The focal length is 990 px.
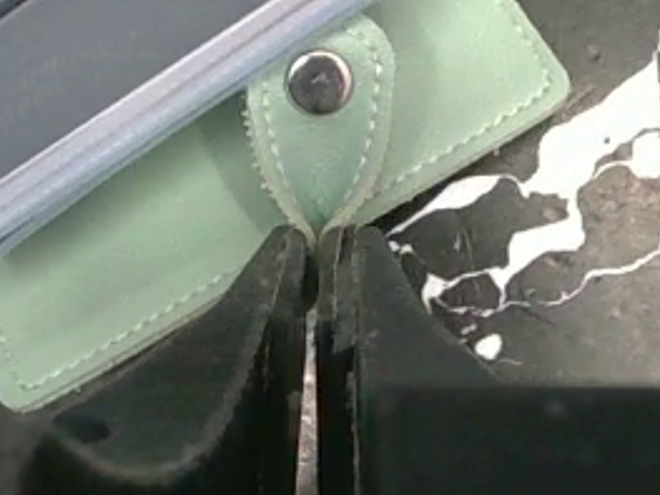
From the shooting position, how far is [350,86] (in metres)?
0.14

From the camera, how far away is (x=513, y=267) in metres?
0.17

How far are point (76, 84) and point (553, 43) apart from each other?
0.269 feet

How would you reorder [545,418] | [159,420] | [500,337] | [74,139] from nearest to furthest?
[545,418]
[159,420]
[74,139]
[500,337]

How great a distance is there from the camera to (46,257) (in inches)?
6.27

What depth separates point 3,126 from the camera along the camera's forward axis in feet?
0.49

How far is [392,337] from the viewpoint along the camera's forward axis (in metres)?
0.10

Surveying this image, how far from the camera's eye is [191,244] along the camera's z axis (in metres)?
0.16

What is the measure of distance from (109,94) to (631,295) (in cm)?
9.2

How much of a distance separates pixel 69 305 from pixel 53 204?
2.1 cm

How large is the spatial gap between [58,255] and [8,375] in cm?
2.0

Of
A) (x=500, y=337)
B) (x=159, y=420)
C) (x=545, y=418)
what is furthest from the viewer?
(x=500, y=337)

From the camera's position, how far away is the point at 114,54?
0.15m

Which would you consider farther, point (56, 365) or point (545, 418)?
point (56, 365)

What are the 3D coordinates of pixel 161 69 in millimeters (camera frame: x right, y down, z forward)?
(-24, -26, 141)

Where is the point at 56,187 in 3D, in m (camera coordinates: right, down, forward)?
(-0.039, -0.009, 0.141)

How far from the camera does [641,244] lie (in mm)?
168

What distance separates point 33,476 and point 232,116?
0.413 ft

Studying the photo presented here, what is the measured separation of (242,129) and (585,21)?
0.211 ft

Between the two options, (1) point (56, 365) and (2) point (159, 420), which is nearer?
(2) point (159, 420)

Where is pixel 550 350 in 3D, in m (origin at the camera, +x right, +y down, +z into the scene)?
(0.038, 0.017, 0.171)

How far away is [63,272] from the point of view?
0.16 metres

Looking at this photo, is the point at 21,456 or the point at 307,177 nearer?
the point at 21,456
